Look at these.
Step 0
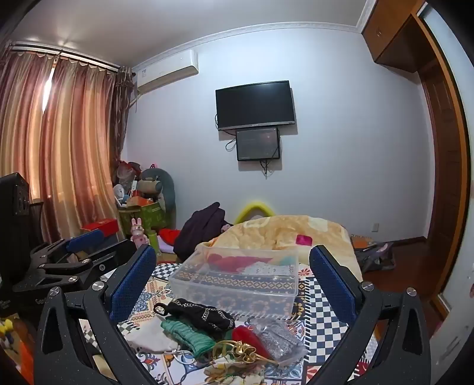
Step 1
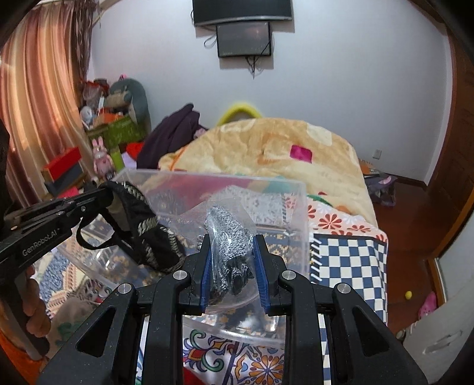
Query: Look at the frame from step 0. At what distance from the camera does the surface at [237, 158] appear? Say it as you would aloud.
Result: One hundred sixty-seven centimetres
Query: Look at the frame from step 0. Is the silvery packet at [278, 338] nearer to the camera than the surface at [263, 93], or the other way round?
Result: The silvery packet at [278, 338]
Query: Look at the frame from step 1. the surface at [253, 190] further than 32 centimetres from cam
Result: No
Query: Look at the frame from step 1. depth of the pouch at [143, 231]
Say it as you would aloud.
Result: Fourteen centimetres
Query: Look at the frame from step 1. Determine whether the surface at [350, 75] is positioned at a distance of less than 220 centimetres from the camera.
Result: Yes
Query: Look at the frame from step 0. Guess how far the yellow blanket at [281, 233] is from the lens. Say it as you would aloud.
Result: Ninety centimetres
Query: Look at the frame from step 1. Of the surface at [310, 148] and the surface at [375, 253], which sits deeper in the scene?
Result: The surface at [310, 148]
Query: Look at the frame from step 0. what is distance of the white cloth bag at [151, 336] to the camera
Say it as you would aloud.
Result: Twenty-four centimetres
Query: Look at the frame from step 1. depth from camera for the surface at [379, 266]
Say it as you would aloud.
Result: Seventeen centimetres
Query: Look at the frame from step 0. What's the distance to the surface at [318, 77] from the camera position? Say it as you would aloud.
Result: One hundred thirty-five centimetres
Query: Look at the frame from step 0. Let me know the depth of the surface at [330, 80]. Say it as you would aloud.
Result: One hundred thirty-two centimetres
